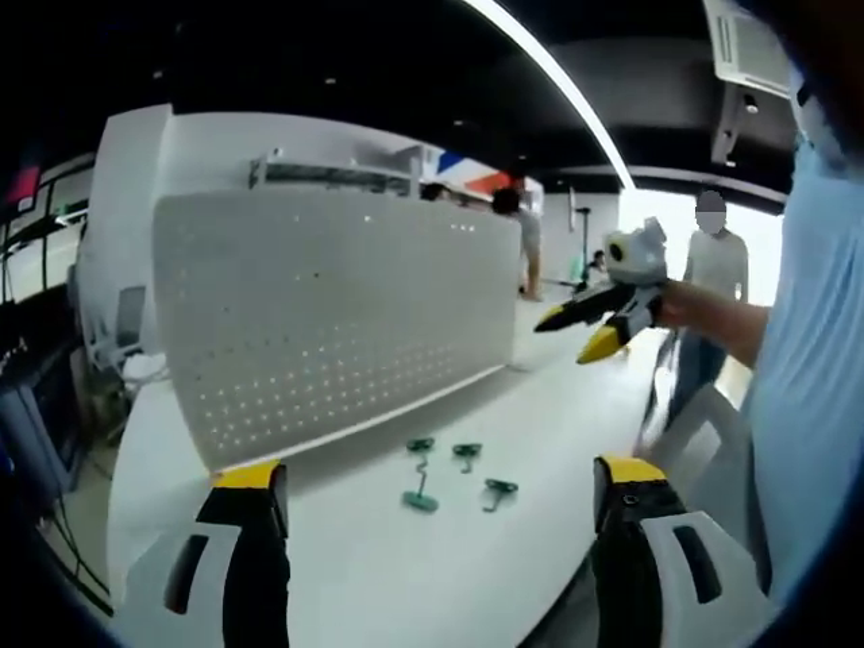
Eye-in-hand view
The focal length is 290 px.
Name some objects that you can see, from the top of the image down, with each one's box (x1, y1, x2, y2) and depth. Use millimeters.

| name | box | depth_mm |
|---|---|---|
| white pegboard | [154, 189, 520, 470] | 336 |
| green hook | [452, 443, 482, 474] | 399 |
| green hook | [483, 479, 518, 513] | 321 |

